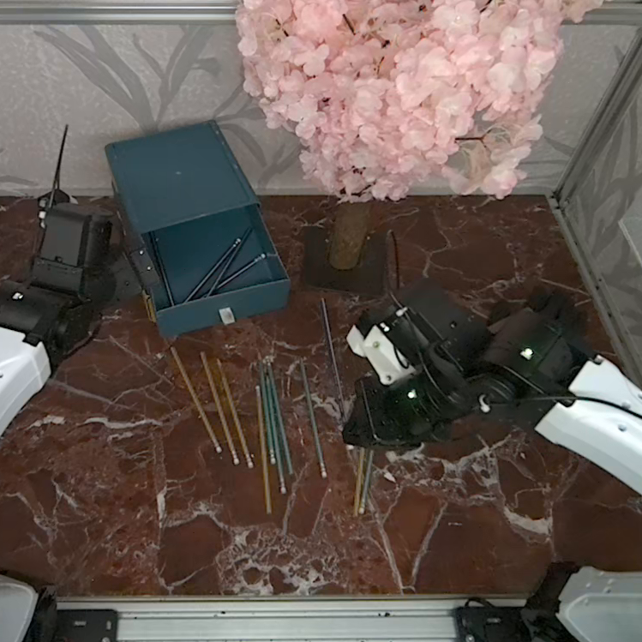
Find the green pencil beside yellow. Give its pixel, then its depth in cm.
(366, 496), 86.3 cm
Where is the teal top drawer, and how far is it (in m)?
(224, 269), 0.913 m
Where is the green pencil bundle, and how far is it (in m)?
(274, 412), 0.937 m
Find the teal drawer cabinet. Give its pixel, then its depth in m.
(209, 248), 0.932 m
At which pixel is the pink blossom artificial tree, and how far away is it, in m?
(393, 57), 0.635 m
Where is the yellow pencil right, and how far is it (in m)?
(363, 457), 0.899 m
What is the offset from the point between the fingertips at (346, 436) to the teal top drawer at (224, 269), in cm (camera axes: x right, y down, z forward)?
-14.2, -18.1, 20.4
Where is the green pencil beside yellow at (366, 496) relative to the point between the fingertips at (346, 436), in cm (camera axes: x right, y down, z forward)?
5.3, 12.8, 15.4
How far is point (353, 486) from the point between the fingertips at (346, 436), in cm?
20.4
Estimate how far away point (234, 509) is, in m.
0.854
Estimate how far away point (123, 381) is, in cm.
98.0
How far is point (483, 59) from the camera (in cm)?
60.8
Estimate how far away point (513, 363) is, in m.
0.482
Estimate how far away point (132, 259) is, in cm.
74.6
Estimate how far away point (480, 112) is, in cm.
69.2
